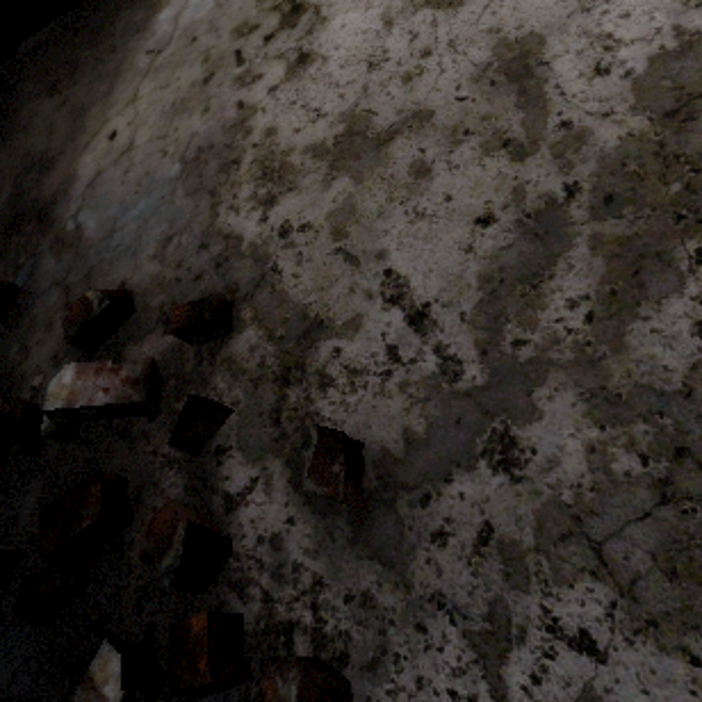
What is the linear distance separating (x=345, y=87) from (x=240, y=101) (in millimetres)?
454

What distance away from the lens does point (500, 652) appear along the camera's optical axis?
122cm

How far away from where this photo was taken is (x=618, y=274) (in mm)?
1336

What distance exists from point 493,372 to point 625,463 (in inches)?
12.3

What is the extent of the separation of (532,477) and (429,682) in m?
0.38

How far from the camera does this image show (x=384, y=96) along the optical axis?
1.94 m

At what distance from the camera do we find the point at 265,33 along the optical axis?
2437mm

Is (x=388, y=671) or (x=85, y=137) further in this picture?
(x=85, y=137)

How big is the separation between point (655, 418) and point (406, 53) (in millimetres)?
1259

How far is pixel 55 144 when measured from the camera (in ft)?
9.88

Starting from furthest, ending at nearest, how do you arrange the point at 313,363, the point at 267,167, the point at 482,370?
the point at 267,167, the point at 313,363, the point at 482,370

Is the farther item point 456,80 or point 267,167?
point 267,167

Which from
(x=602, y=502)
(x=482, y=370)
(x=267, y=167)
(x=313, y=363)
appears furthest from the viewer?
(x=267, y=167)

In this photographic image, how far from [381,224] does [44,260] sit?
4.79 feet

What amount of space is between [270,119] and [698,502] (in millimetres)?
1643

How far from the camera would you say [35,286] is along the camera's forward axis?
2.61 meters

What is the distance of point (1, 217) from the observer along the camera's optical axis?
3.01m

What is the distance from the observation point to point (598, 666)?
1.13m

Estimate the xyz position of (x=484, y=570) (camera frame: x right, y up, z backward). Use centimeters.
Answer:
(23, -37, -128)

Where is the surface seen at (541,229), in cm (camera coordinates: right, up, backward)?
(40, 26, -148)

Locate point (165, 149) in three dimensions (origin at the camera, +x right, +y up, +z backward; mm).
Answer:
(-629, 700, -2495)

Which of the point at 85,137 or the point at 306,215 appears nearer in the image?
the point at 306,215

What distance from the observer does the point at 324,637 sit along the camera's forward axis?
1.42 meters
